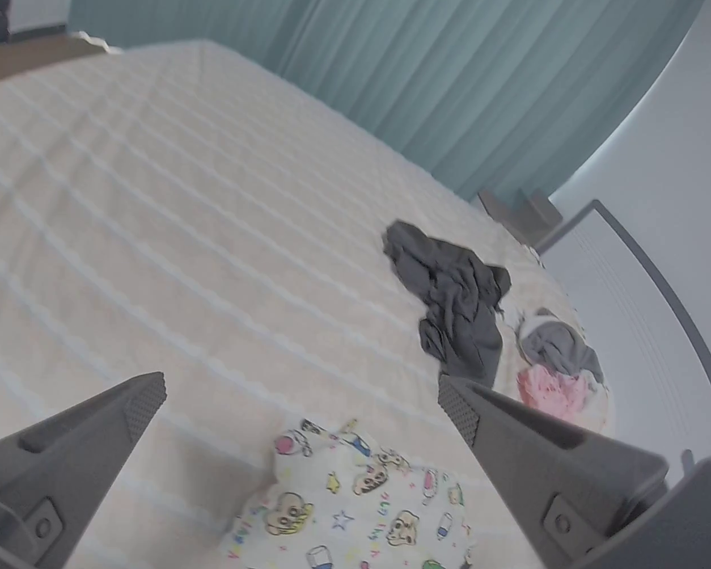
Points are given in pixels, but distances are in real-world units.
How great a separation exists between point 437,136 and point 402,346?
1320mm

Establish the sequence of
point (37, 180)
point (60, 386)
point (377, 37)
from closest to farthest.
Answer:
1. point (60, 386)
2. point (37, 180)
3. point (377, 37)

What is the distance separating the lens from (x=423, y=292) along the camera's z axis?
0.633 metres

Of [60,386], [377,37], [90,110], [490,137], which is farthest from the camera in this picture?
[490,137]

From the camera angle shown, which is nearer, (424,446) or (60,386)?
(60,386)

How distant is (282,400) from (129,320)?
0.685ft

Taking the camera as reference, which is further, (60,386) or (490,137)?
(490,137)

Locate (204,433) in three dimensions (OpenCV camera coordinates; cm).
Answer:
(-15.2, 16.4, 27.5)

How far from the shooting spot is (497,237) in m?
1.216

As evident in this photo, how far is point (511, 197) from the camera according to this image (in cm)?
174.2

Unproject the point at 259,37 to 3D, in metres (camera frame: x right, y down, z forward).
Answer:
(-0.443, -1.241, 1.107)

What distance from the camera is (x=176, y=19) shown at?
1010 millimetres

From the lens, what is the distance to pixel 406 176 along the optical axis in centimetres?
109.3

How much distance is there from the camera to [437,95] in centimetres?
128.5

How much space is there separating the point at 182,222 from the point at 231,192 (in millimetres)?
133

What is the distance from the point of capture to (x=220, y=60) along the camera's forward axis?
2.726 ft

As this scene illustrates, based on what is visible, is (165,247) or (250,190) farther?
(250,190)

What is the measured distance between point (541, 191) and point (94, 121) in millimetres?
2129

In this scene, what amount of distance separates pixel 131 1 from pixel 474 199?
244.6 cm

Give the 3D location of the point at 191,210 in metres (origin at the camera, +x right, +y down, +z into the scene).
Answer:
(-0.263, -0.115, 0.417)

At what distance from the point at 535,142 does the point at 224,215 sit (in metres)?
1.737

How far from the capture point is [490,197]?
5.636ft

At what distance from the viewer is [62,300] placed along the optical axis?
232 millimetres
